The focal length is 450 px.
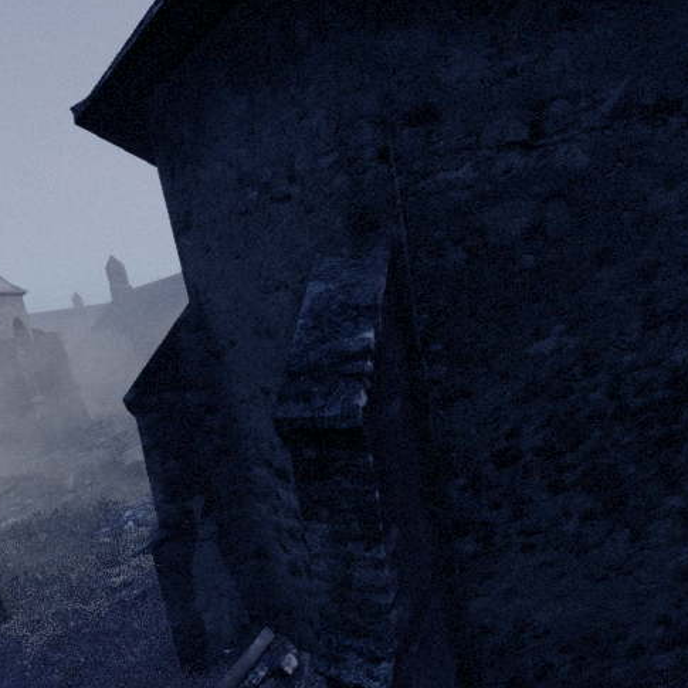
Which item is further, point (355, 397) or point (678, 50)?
point (678, 50)

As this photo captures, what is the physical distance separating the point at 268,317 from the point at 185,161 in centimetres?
203

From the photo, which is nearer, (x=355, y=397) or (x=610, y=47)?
(x=355, y=397)

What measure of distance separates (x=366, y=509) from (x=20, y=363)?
23920 mm

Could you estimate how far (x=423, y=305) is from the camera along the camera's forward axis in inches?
149

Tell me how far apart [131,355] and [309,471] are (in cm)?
3769

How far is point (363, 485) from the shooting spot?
299 cm

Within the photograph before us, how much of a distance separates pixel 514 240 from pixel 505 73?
1276 millimetres

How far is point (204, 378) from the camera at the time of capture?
18.6ft

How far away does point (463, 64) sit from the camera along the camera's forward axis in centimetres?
362

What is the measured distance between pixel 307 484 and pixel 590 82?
3.86 m

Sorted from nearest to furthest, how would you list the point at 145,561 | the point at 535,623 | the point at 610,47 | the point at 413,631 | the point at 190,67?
1. the point at 413,631
2. the point at 610,47
3. the point at 535,623
4. the point at 190,67
5. the point at 145,561

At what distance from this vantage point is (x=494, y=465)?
13.0 feet

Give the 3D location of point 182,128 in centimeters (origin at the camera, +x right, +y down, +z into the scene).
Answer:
(-172, -229, 509)

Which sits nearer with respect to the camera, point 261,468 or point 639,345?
point 639,345

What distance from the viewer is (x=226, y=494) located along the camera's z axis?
5.80 metres

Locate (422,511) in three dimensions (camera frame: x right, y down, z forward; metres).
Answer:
(0.66, 1.42, 3.72)

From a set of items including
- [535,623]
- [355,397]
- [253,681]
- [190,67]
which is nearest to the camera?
[355,397]

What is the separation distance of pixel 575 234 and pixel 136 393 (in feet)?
16.0

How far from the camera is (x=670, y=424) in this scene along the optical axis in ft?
13.3

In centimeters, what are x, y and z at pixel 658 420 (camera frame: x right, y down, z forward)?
(291, 71, 404)

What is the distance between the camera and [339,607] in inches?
128

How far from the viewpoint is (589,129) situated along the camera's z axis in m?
3.74
